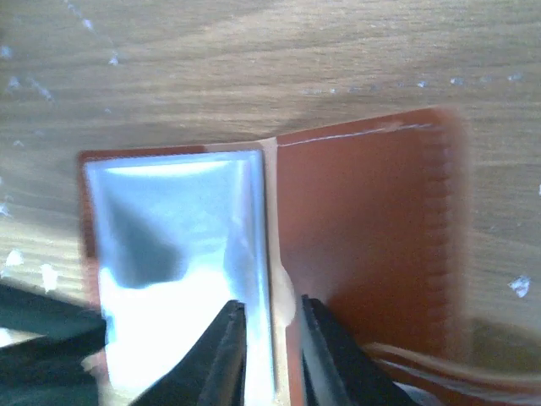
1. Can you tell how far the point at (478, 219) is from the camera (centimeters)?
10.7 centimeters
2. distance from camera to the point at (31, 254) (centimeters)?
16.6 centimeters
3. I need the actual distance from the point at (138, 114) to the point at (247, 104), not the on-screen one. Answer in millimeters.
50 millimeters
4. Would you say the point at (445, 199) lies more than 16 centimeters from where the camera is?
no
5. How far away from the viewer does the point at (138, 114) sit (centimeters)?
14.1 centimeters
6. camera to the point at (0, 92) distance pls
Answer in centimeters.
16.3 centimeters
